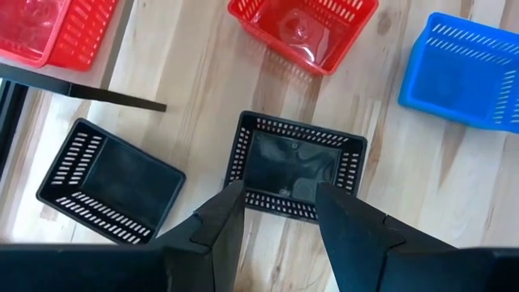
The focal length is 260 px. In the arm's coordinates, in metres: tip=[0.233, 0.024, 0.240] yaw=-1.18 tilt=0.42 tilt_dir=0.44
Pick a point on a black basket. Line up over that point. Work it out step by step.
Black basket: at (290, 155)
Spot straight below the gripper: (274, 175)
Offset right in the image: about 0.024 m
Offset up in the image: about 0.028 m
Image right, in the arm's axes = (cos(yaw), sin(yaw)) = (cos(-1.18), sin(-1.18)) = (0.381, -0.925)
Image up, in the arm's axes = (-sin(yaw), cos(yaw)) = (0.925, 0.381)
Move = offset right * image right + offset up * image up = 0.024 * (0.381, -0.925) + 0.028 * (0.925, 0.381) = (0.035, -0.012) m
Target = tip + move = (0.233, 0.024) + (0.035, -0.012) = (0.268, 0.012) m
Length of the move = sqrt(0.035^2 + (-0.012)^2) = 0.037 m
Lined up before moving (within 0.02 m)? 0.037 >= 0.02, so no
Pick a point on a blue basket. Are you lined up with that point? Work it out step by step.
Blue basket: at (460, 86)
Spot straight below the gripper: (274, 175)
Offset right in the image: about 0.262 m
Offset up in the image: about 0.122 m
Image right, in the arm's axes = (cos(yaw), sin(yaw)) = (cos(-1.18), sin(-1.18)) = (0.381, -0.925)
Image up, in the arm's axes = (-sin(yaw), cos(yaw)) = (0.925, 0.381)
Move = offset right * image right + offset up * image up = 0.262 * (0.381, -0.925) + 0.122 * (0.925, 0.381) = (0.213, -0.196) m
Target = tip + move = (0.233, 0.024) + (0.213, -0.196) = (0.446, -0.172) m
Length of the move = sqrt(0.213^2 + (-0.196)^2) = 0.289 m
Lined up (within 0.02 m)? 0.289 >= 0.02, so no
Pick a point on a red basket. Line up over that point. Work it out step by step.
Red basket: at (310, 28)
Spot straight below the gripper: (274, 175)
Offset right in the image: about 0.055 m
Offset up in the image: about 0.210 m
Image right, in the arm's axes = (cos(yaw), sin(yaw)) = (cos(-1.18), sin(-1.18)) = (0.381, -0.925)
Image up, in the arm's axes = (-sin(yaw), cos(yaw)) = (0.925, 0.381)
Move = offset right * image right + offset up * image up = 0.055 * (0.381, -0.925) + 0.210 * (0.925, 0.381) = (0.215, 0.029) m
Target = tip + move = (0.233, 0.024) + (0.215, 0.029) = (0.448, 0.053) m
Length of the move = sqrt(0.215^2 + 0.029^2) = 0.217 m
Lined up before moving (within 0.02 m)? 0.217 >= 0.02, so no
